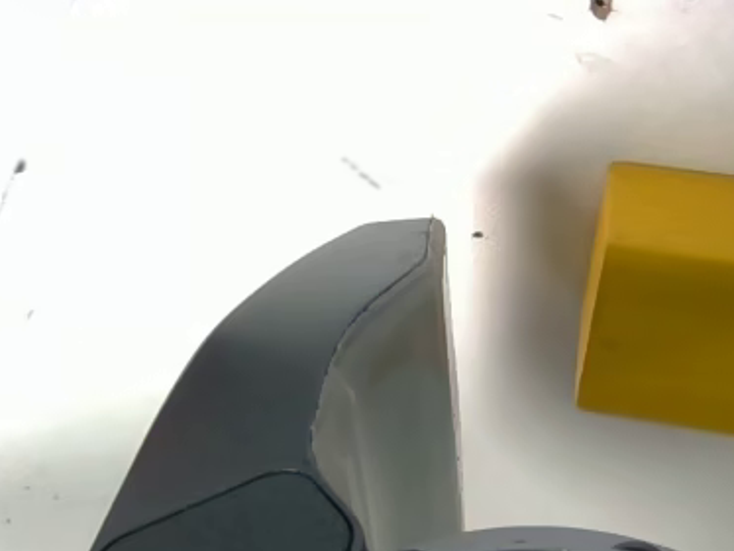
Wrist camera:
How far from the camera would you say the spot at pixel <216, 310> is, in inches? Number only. 8.8
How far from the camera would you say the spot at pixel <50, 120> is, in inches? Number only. 8.0
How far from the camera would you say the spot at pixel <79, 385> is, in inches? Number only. 10.1
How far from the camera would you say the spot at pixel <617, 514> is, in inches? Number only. 8.8
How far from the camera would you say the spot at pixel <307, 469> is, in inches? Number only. 3.0
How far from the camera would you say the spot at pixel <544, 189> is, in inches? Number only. 6.9
